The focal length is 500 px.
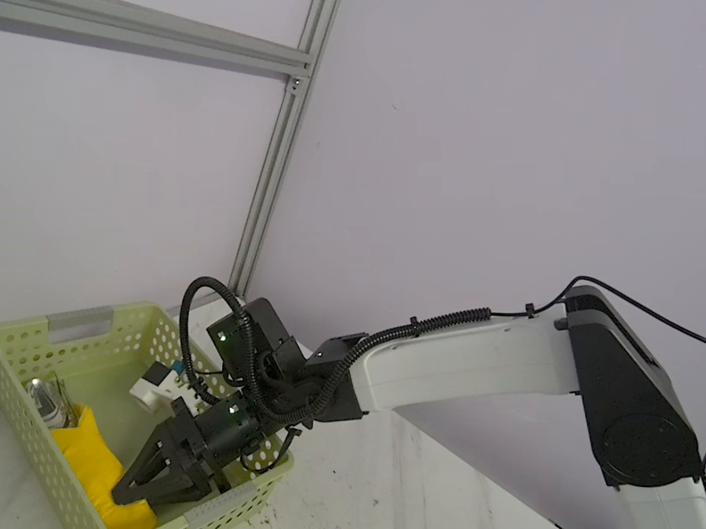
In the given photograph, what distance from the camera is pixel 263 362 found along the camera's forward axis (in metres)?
0.484

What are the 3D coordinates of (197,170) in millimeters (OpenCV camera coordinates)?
(-230, -125, 727)

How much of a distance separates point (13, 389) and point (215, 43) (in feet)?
1.422

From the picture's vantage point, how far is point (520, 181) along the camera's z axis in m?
0.747

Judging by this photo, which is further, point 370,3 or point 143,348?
point 370,3

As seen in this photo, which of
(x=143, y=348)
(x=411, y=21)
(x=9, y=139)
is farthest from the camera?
(x=411, y=21)

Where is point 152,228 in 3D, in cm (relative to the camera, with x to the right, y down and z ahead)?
(-28.7, -4.7, 69.6)

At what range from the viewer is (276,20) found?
742 millimetres

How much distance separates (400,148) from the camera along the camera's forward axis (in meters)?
0.805

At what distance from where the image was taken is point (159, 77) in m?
0.595

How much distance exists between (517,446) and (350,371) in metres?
0.478

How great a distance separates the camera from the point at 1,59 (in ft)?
1.404

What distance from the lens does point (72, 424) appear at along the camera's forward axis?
50.6 centimetres

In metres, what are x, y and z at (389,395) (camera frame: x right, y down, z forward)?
(0.029, 0.109, 0.446)

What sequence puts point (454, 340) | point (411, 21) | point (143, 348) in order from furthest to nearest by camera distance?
point (411, 21), point (143, 348), point (454, 340)

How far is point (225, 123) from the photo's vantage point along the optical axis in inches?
29.24

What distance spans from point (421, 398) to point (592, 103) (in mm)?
455

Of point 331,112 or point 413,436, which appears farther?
point 331,112

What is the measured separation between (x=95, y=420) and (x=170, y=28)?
1.374 feet

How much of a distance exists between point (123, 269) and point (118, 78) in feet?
0.804

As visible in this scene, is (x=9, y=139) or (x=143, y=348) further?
(x=143, y=348)

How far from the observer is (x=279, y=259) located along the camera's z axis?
93.2 cm

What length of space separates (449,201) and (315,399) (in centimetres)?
42.6
